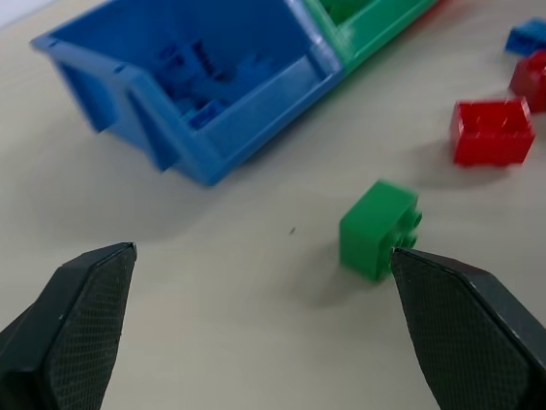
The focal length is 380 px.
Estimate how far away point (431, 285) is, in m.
0.083
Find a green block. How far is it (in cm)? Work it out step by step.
Position in the image: (379, 230)
Edge pixels: (347, 267), (411, 192)
Apparent span = √((411 - 347)² + (267 - 192)²) = 99 px
Actual span ≈ 4.4 cm
Distance = focal length · actual span / apparent span = 380 · 4.4 / 99 = 16.9 cm
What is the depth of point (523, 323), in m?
0.063
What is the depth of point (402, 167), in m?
0.215
